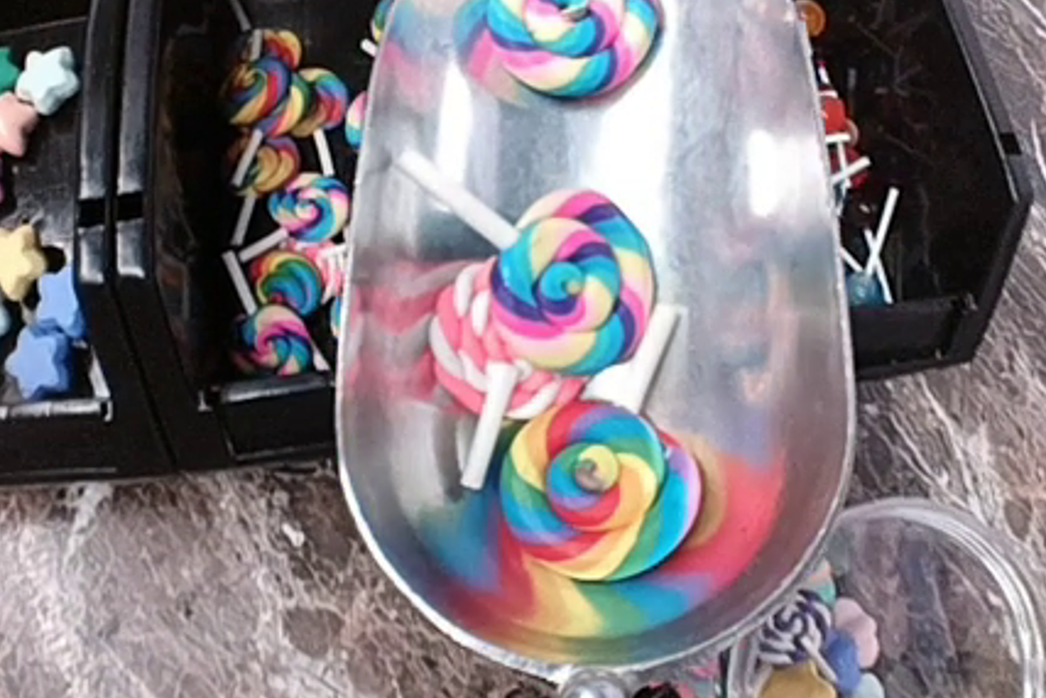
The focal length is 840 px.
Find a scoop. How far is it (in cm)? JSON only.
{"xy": [704, 148], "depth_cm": 11.1}
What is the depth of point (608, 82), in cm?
11.4
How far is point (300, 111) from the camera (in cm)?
24.7
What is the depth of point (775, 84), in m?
0.11
